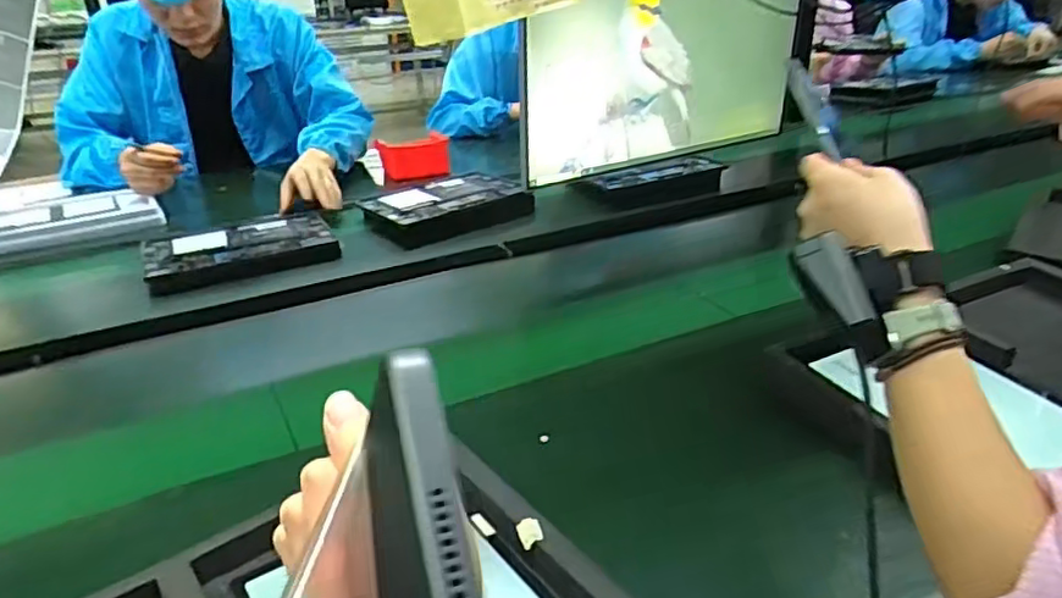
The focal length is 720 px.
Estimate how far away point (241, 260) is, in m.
1.062
